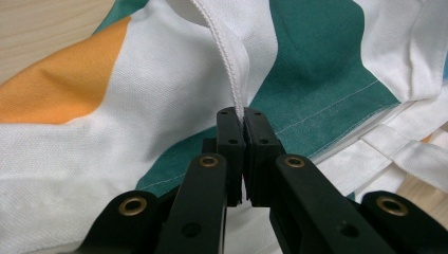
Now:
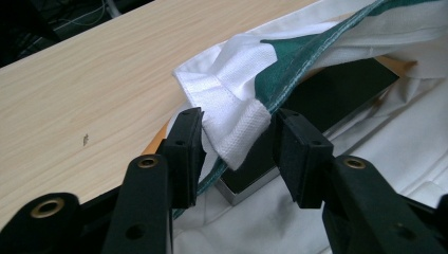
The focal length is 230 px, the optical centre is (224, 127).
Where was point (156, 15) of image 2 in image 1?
out of view
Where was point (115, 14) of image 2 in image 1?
out of view
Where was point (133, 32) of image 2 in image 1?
out of view
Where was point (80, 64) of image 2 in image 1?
out of view
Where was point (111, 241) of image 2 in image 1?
on the gripper
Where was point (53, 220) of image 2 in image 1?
on the gripper
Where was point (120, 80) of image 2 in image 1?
out of view
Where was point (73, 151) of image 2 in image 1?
out of view
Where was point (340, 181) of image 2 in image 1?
on the gripper
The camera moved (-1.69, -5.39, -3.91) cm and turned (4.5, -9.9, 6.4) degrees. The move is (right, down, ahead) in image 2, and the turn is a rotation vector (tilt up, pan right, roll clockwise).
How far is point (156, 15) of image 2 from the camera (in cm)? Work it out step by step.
Same point in image 1: out of view, so can't triangulate
Depth by eye ≈ 39.5 cm
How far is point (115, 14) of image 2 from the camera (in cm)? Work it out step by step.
Same point in image 1: out of view, so can't triangulate
Depth by eye ≈ 146.1 cm
